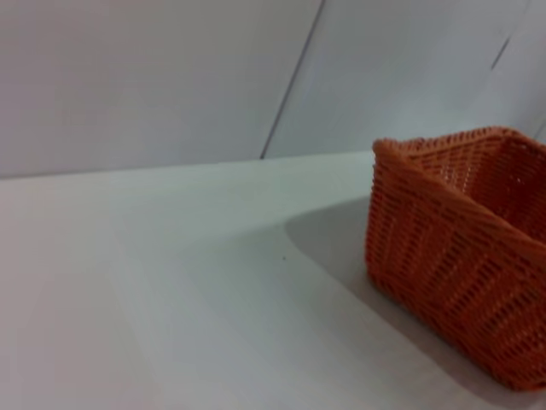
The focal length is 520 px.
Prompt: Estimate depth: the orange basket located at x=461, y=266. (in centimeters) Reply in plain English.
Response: Looking through the camera, the orange basket located at x=461, y=266 is about 31.0 centimeters away.

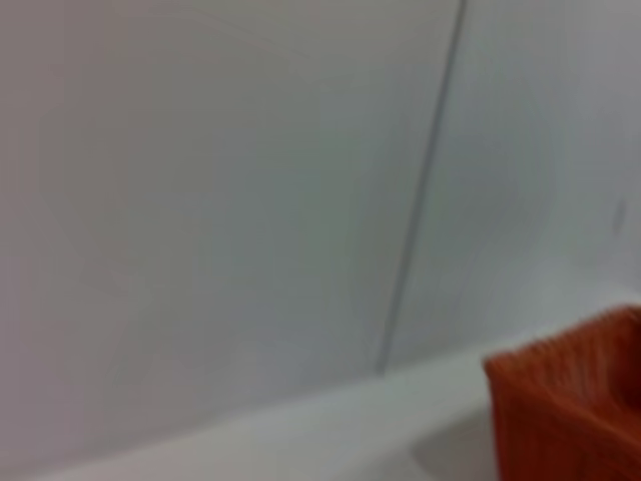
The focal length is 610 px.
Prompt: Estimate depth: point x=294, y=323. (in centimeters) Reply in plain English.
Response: Looking through the camera, point x=294, y=323 is about 47.6 centimeters away.

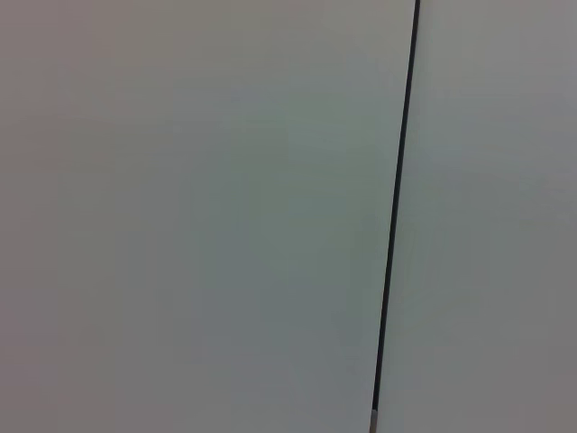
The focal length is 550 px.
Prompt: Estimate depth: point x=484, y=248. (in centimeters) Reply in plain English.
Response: Looking through the camera, point x=484, y=248 is about 36.6 centimeters away.

